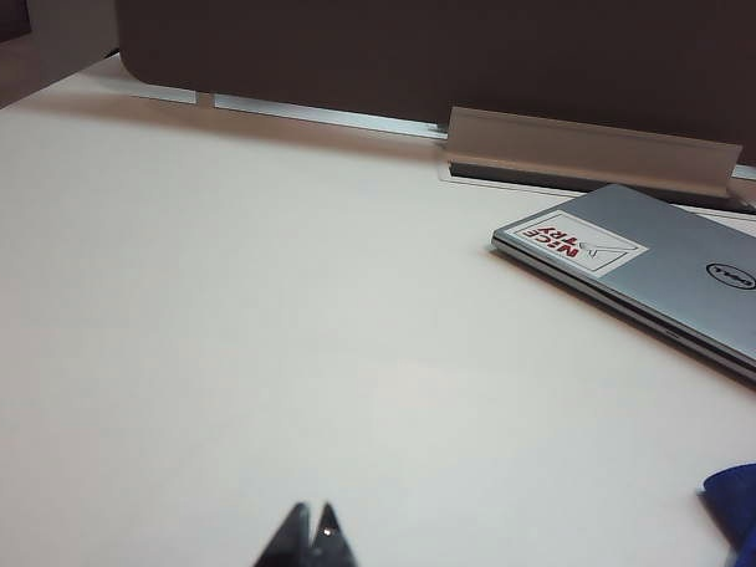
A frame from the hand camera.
> Right or left: which way to slide the gripper toward the blue rag at (729,490)?
Right
> The white-and-red sticker at (580,243): nearer than 9 in to the end effector's fingertips? Yes or no?
No
> What's the depth to the blue rag at (729,490), in inches?
10.9 in
